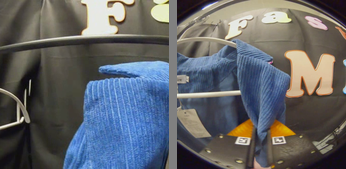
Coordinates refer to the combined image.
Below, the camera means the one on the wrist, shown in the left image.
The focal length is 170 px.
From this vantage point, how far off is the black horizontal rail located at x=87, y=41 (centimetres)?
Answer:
Roughly 26.6 centimetres from the viewpoint.
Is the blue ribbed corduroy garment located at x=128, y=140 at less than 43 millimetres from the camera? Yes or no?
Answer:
No.
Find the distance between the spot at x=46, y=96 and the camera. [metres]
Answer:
Close to 0.781 metres.
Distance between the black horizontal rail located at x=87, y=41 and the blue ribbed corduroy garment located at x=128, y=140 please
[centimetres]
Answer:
That's roughly 21.0 centimetres.
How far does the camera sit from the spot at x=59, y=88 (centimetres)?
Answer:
I'd say 77.0 centimetres.
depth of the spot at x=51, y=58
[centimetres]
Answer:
About 82.1 centimetres from the camera.
